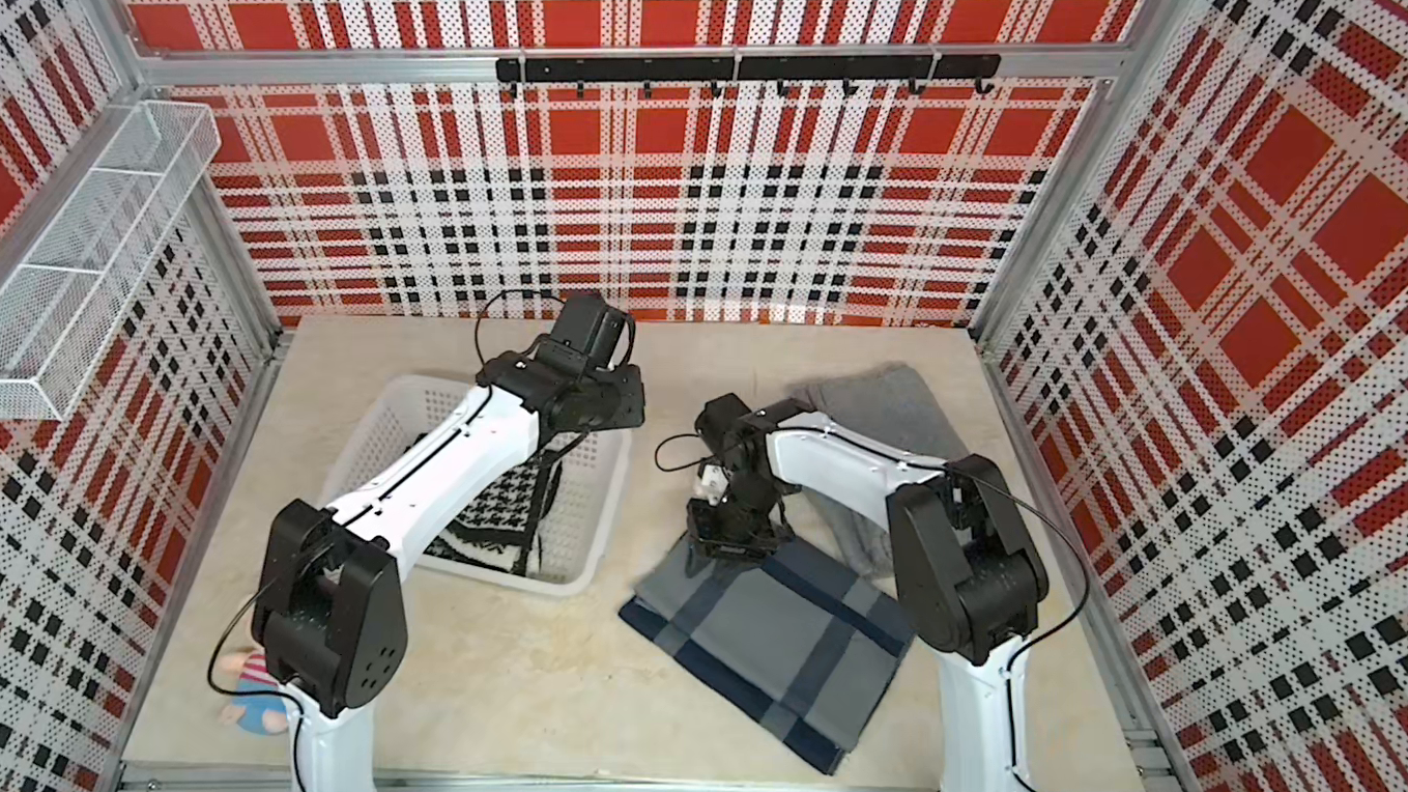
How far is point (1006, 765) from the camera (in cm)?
61.3
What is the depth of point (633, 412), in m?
0.80
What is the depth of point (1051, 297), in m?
1.11
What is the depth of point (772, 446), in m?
0.73
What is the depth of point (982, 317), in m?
1.24
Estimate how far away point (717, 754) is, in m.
0.84
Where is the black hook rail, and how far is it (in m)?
(716, 69), 0.900 m
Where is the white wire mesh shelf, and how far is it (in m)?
(30, 354), 0.697 m
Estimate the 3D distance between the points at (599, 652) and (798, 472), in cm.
35.5
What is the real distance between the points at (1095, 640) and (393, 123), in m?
1.10
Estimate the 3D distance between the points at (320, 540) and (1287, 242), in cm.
92.0
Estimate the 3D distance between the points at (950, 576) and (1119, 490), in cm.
58.8
